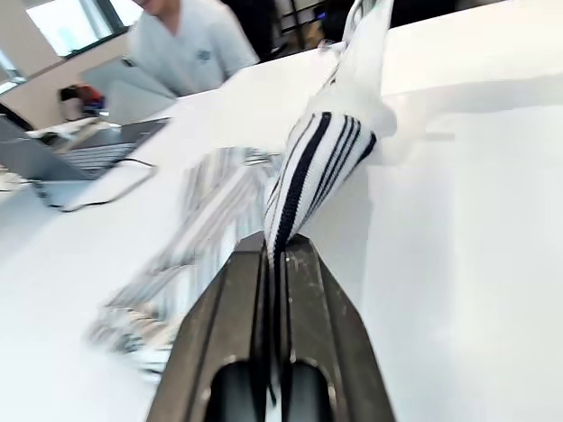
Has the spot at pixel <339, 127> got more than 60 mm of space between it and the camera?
yep
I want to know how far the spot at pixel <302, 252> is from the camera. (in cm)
7.2 cm
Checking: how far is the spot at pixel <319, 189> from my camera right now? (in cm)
8.7 cm
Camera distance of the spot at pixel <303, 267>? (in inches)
2.7 in
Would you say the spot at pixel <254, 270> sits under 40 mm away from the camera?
nope
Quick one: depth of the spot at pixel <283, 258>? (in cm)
7.2 cm
